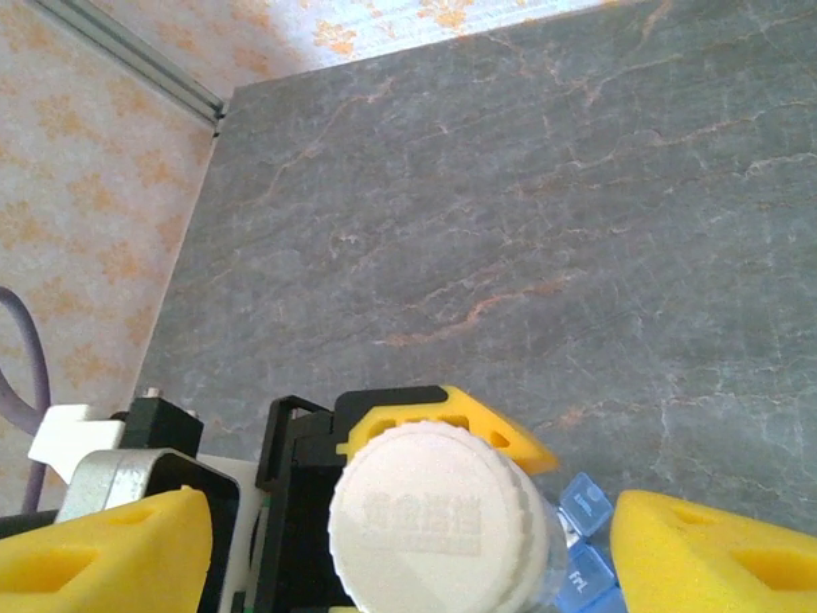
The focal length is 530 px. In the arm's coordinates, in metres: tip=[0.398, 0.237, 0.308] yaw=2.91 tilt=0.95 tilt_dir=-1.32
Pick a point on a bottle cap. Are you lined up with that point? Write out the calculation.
Bottle cap: at (438, 545)
Spot straight below the gripper: (449, 515)
Gap right in the image ≈ -0.002 m
Gap up in the image ≈ -0.005 m
Image right, in the arm's axes = (cos(yaw), sin(yaw)) = (cos(2.91), sin(2.91)) = (-0.973, 0.230)
Image up, in the arm's axes = (-sin(yaw), cos(yaw)) = (-0.230, -0.973)
Move = gap right × image right + gap up × image up = -0.002 × (-0.973, 0.230) + (-0.005) × (-0.230, -0.973) = (0.003, 0.004) m
Goal = tip + move = (0.398, 0.237) + (0.003, 0.004) = (0.401, 0.241) m
Distance to move = √(0.003² + 0.004²) = 0.005 m
Lined up (within 0.02 m)? 0.005 < 0.02, so yes
